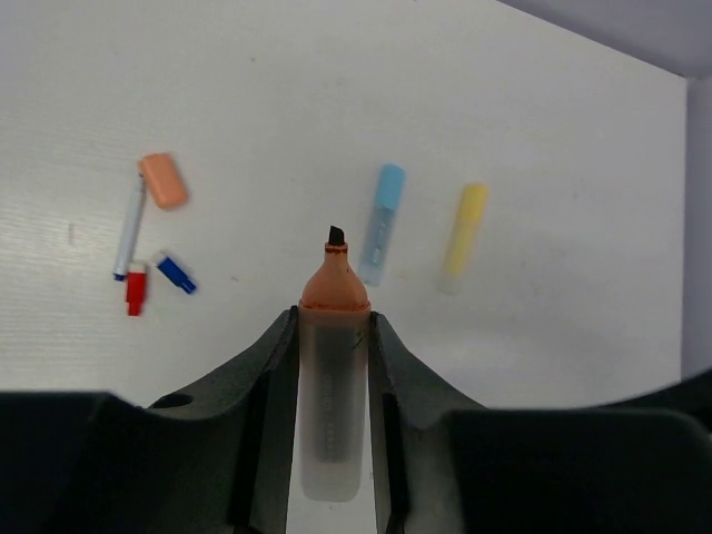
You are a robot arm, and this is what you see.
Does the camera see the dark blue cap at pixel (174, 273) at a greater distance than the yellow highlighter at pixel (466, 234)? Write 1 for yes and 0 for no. 0
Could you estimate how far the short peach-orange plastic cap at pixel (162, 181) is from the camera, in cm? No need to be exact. 34 centimetres
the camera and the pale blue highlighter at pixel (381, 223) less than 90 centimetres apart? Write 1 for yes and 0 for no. 1
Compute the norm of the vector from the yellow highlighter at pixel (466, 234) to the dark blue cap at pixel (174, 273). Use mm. 290 millimetres
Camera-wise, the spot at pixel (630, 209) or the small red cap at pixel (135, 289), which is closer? the small red cap at pixel (135, 289)
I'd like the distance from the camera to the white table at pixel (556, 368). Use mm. 506 millimetres
